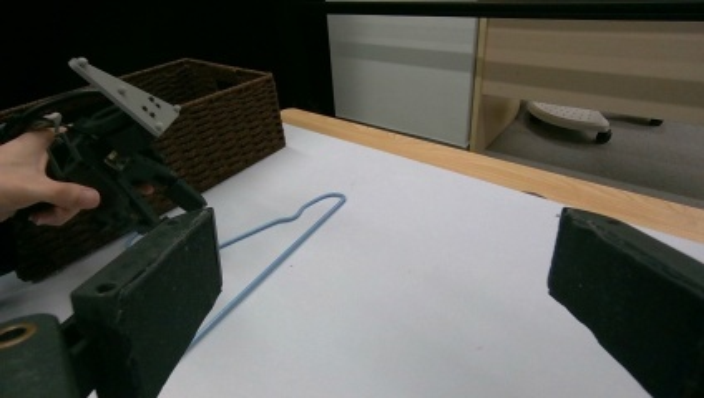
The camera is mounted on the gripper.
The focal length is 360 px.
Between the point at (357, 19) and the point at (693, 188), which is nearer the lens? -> The point at (693, 188).
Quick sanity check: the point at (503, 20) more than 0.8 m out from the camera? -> Yep.
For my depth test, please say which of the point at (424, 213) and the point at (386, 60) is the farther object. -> The point at (386, 60).
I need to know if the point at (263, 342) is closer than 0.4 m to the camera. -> Yep.
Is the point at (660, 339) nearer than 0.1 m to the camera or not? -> Yep.
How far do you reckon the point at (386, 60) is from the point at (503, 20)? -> 0.52 m.
